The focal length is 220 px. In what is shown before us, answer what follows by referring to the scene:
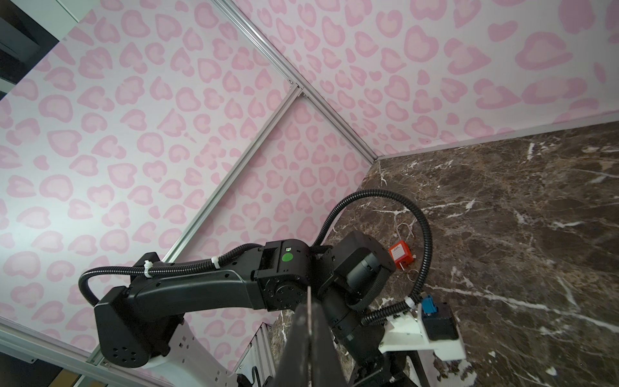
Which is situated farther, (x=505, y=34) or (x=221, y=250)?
(x=221, y=250)

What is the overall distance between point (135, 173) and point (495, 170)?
917 mm

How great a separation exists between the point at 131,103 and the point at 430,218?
34.11 inches

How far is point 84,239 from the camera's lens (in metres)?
0.619

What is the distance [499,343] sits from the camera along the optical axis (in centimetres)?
27.8

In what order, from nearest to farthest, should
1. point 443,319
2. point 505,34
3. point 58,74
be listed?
point 443,319 → point 505,34 → point 58,74

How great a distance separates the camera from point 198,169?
0.709 meters

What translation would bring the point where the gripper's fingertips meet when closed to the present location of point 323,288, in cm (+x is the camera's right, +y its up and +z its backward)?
(2.1, -6.0, -17.9)

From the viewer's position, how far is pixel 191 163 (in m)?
0.702

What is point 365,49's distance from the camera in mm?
535

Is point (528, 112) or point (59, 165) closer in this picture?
point (528, 112)

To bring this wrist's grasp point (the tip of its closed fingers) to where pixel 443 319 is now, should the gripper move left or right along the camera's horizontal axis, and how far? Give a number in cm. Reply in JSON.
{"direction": "right", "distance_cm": 14.8}

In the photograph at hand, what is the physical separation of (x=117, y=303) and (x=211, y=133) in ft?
1.825

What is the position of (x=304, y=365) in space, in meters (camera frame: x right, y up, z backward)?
(-0.001, -0.047, -0.063)

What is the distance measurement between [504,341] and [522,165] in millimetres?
285

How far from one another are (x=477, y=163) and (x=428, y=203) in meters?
0.123

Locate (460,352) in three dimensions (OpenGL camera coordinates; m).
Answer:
(0.164, -0.158, -0.232)

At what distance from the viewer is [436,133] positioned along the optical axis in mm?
600

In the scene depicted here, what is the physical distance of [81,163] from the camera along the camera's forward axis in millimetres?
612

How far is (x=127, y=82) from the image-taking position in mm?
638

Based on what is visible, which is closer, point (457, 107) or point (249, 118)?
point (457, 107)

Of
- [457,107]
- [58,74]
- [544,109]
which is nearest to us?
[544,109]

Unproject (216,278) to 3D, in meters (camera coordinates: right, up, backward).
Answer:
(-0.116, -0.099, -0.274)

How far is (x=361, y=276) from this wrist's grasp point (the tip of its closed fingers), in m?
0.193

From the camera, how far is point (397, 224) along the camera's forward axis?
546 mm

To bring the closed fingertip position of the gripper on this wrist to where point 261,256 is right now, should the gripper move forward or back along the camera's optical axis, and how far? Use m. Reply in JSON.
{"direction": "forward", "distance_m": 0.195}

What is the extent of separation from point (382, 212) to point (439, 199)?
0.525 ft
